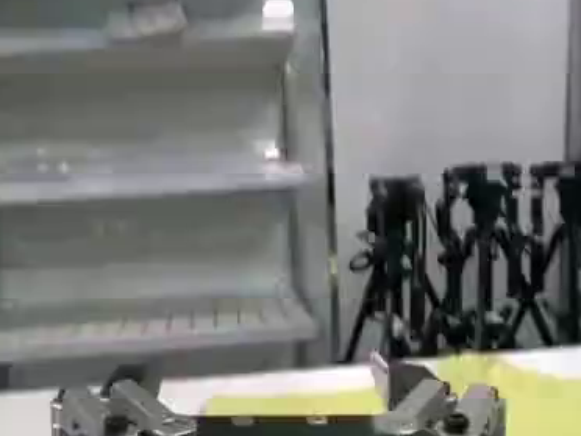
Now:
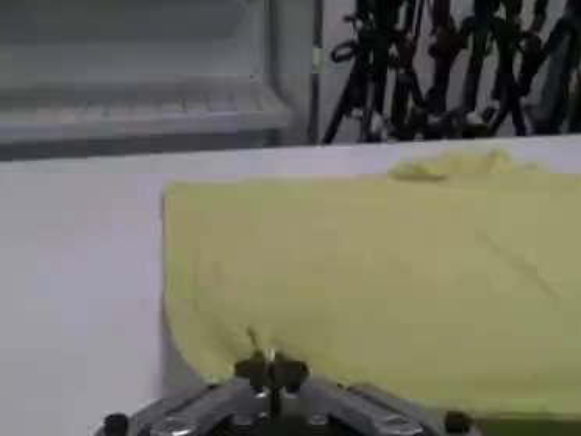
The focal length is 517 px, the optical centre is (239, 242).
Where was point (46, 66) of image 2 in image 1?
[91, 283]
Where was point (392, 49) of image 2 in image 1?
[404, 260]
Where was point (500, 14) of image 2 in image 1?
[500, 223]
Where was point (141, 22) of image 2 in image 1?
[177, 244]
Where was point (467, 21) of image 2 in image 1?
[470, 231]
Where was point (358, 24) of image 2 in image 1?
[370, 240]
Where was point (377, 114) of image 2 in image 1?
[397, 318]
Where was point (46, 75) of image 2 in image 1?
[91, 292]
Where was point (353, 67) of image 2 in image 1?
[371, 277]
